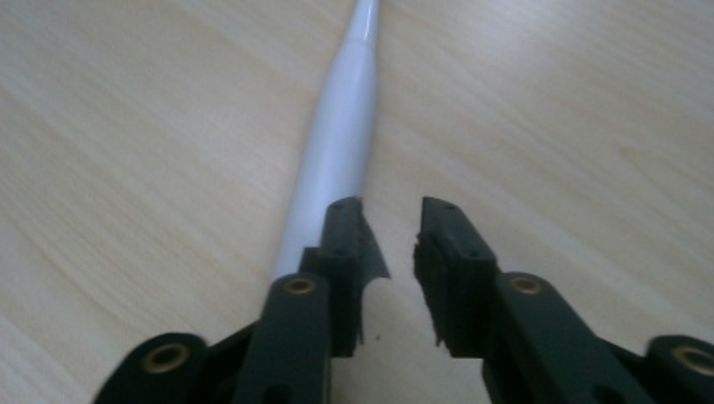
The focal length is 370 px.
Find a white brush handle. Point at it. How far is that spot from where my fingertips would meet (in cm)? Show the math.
Where the fingertips would meet: pixel (385, 223), depth: about 11.2 cm
White brush handle: pixel (335, 155), depth: about 14.4 cm
Ahead = object depth - fingertip depth = 14.4 - 11.2 = 3.2 cm
Right of the fingertips: about -1.7 cm
Down from the fingertips: about -2.5 cm
Total distance = sqrt(ahead^2 + right^2 + down^2) = sqrt(3.2^2 + (-1.7)^2 + (-2.5)^2) = 4.4 cm
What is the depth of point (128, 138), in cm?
15.9
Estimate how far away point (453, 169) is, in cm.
16.4
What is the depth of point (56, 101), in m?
0.16
